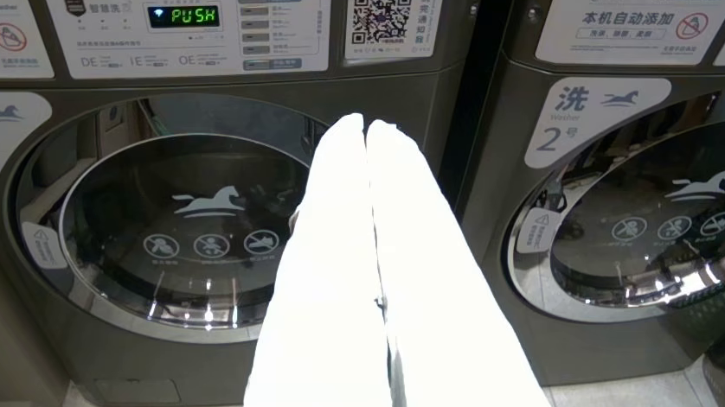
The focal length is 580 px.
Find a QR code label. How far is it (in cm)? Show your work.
Pixel: (394, 11)
Opposite edges: (348, 22), (439, 22)
Size in the image = 439 - 348 = 91 px
Real size ≈ 9.9 cm
Depth = focal length × real size / size in the image = 580 × 9.9 / 91 = 63.1 cm
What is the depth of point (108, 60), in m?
0.602
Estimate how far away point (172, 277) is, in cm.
90.6
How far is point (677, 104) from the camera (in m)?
0.714
